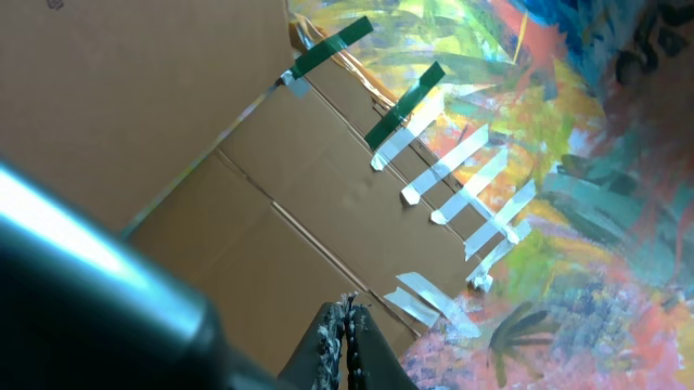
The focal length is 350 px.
Quick one: depth of the surface at (x=433, y=284)? (in centimeters) 107 cm
depth of the surface at (x=190, y=171)
(in centimeters) 95 cm
Give me the range from the camera to the surface at (x=45, y=63). (in centimeters) 30 cm
Please tell me the depth of the surface at (x=254, y=172) as seen from the camera. (in centimeters) 97 cm
Could you check if the surface at (x=542, y=353) is closer to the camera than 91 cm? no
Tell me the distance between the camera and the surface at (x=467, y=26). (in centimeters) 103 cm
